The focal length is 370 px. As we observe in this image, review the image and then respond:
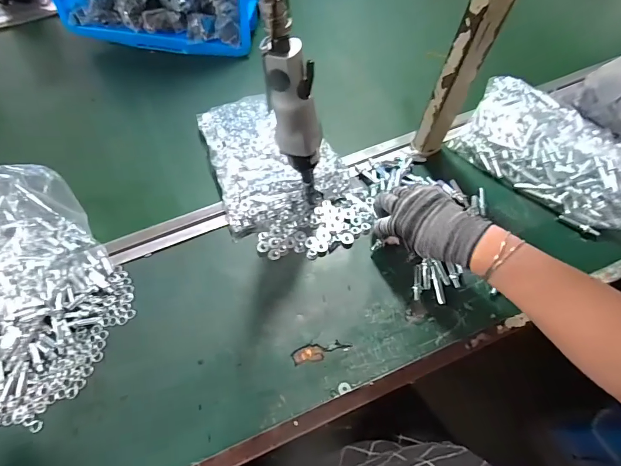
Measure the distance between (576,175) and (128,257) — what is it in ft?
2.104

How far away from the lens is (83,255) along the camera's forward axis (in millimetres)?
492

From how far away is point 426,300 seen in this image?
19.72 inches

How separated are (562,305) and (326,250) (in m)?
0.268

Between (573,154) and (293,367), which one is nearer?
(293,367)

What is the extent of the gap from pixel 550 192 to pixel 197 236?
515 millimetres

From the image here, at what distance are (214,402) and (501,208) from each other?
47.2 cm

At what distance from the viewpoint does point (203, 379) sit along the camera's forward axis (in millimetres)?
451

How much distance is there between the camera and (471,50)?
43.7 centimetres

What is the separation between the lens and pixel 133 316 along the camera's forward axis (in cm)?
47.7

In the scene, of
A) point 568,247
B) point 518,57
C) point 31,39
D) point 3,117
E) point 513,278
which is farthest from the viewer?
point 518,57

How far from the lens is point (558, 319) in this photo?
15.47 inches

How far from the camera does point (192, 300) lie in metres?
0.489

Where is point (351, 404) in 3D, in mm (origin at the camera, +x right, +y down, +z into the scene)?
(46, 197, 444)

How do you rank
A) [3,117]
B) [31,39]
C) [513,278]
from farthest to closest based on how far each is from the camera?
[31,39], [3,117], [513,278]

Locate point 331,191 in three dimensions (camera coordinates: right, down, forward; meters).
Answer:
(0.030, -0.062, 0.555)

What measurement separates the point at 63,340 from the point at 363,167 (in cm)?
47.7

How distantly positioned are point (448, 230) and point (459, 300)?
0.120 meters

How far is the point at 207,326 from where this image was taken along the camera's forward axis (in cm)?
47.4

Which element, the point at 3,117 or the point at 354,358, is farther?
the point at 3,117

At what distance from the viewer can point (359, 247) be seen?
1.750 feet

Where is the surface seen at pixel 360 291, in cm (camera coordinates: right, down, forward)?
(6.6, 7.8, 50.9)

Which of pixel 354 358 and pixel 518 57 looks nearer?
pixel 354 358
